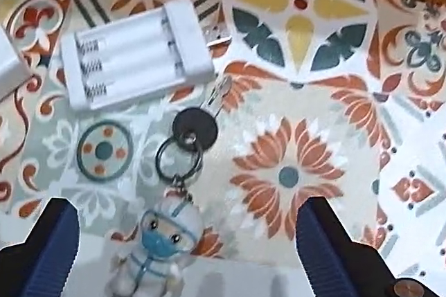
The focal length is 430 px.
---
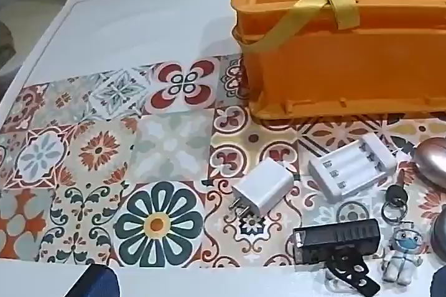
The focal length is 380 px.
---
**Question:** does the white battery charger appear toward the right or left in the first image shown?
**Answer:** left

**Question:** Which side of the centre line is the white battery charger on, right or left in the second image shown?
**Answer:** right

